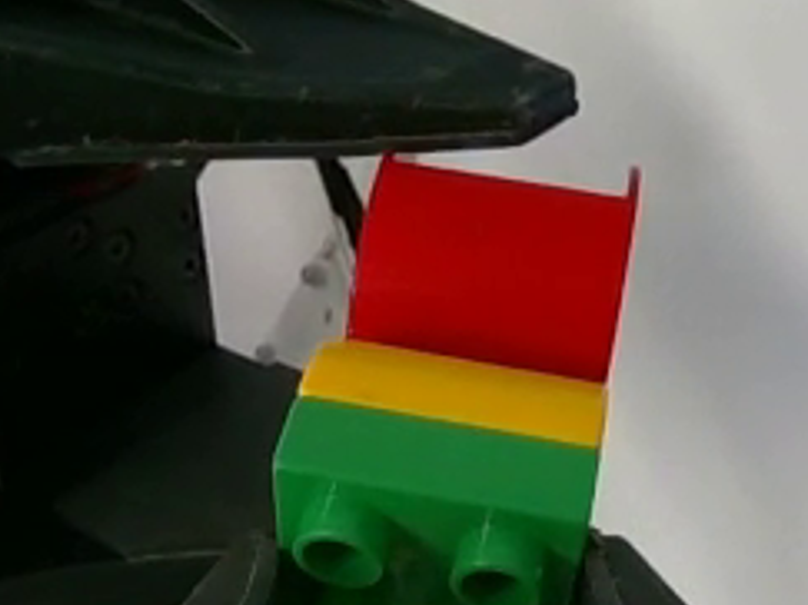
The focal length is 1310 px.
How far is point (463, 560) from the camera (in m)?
0.131
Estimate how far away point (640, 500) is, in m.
0.438
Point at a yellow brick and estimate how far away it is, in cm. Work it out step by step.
Pixel: (357, 373)
Endpoints: (311, 365), (602, 417)
Span in the image = √((602 − 311)² + (417 − 365)²) = 296 px
Real span ≈ 3.2 cm
Depth = focal length × real span / span in the image = 1310 × 3.2 / 296 = 14.2 cm
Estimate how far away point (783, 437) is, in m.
0.386
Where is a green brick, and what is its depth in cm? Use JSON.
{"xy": [430, 536], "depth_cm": 13.4}
